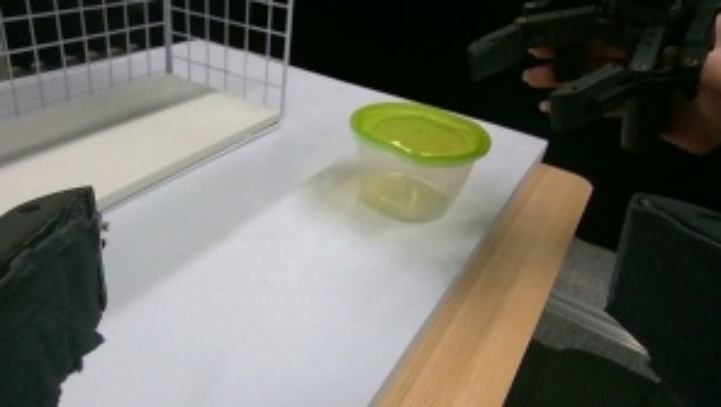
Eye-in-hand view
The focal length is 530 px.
The surface at (576, 396) sits 37 cm from the camera.
Looking at the surface at (478, 354) and the surface at (127, 322), the camera sits closer to the surface at (127, 322).
In camera coordinates, the surface at (188, 113) has a depth of 48 cm.
The distance between the lens and the surface at (471, 149) is 37 cm.
The distance from the camera to the surface at (425, 242) is 38 cm.
The distance from the surface at (471, 149) to the surface at (425, 242) is 7 cm.
As the crow flies, the surface at (188, 113) to the surface at (478, 354) is 33 cm.
